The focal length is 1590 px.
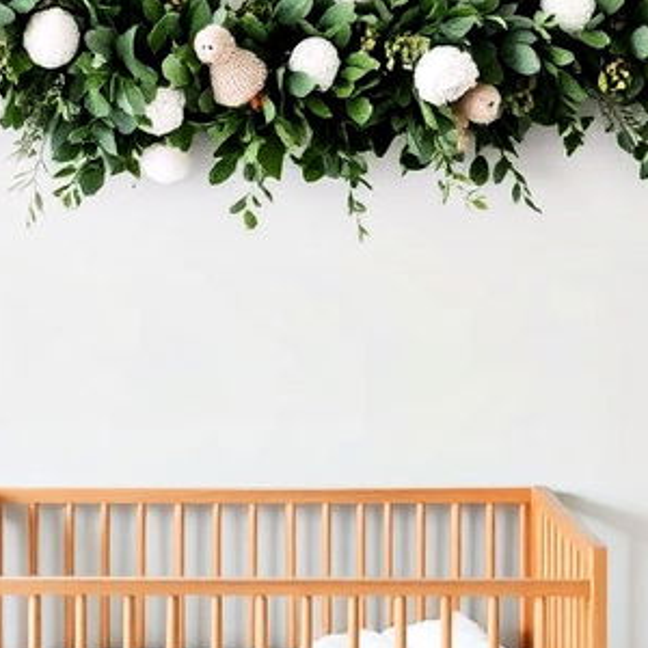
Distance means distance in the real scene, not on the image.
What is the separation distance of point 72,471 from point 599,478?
3.24ft

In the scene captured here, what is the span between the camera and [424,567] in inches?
117

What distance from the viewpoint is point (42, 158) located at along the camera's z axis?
293 centimetres

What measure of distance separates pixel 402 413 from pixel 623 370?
41 cm

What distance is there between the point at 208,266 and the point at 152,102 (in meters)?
0.35

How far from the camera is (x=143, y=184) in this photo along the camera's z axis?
9.69ft

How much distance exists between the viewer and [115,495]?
2904 mm

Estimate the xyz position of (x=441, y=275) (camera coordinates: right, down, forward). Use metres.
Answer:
(0.22, -0.09, 2.99)

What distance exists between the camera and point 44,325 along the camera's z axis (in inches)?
116

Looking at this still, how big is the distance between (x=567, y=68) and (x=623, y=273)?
399 mm

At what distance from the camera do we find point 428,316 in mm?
2990

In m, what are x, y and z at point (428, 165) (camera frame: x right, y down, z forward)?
(0.19, -0.29, 2.95)

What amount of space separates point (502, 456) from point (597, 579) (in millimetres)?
620

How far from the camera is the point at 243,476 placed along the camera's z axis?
117 inches

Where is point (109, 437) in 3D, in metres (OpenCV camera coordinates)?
(-0.40, 0.21, 2.96)

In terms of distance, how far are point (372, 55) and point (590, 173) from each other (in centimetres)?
49

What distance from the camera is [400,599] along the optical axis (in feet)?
7.86

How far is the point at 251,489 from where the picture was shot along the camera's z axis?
116 inches
